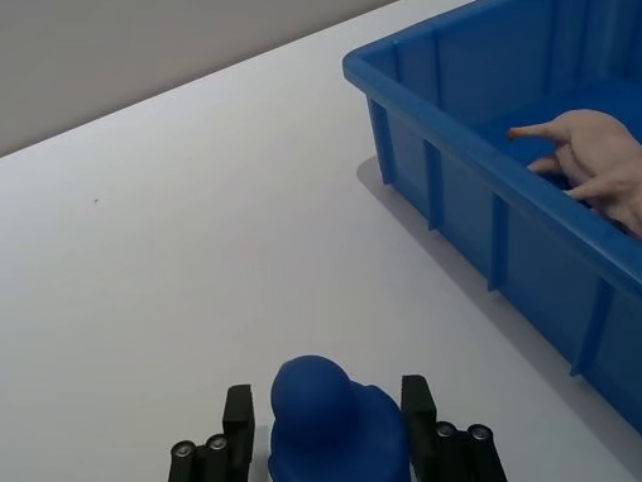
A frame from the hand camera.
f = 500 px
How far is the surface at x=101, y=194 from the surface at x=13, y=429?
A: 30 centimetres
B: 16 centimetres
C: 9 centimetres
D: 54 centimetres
B
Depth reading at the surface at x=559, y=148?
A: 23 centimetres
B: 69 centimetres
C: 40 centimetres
A
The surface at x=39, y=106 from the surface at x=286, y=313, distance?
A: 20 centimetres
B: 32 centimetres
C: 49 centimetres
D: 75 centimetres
B
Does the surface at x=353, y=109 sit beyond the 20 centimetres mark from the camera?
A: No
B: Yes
B
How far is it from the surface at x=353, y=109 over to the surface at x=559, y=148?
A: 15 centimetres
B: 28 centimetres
A
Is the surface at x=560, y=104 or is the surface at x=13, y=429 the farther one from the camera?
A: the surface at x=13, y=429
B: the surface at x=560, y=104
B
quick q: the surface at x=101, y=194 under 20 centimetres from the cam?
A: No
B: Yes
A
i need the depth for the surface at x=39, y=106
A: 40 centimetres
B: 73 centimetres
A
